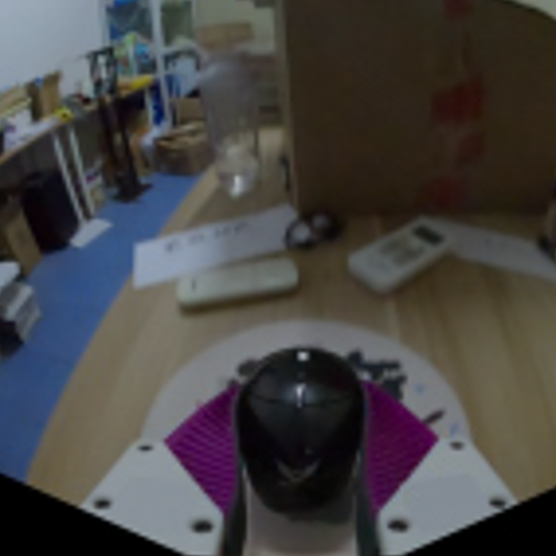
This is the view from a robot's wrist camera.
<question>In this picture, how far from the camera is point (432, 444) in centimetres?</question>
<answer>About 9.5 centimeters.</answer>
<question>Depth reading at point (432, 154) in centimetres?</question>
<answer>About 36.9 centimeters.</answer>
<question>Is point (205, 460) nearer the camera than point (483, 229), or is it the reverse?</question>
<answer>Point (205, 460).</answer>
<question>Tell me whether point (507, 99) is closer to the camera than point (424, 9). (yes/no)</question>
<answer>No.</answer>
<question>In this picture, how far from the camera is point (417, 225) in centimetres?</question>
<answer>About 37.4 centimeters.</answer>
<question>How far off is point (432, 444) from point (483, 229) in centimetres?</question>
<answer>About 38.7 centimeters.</answer>
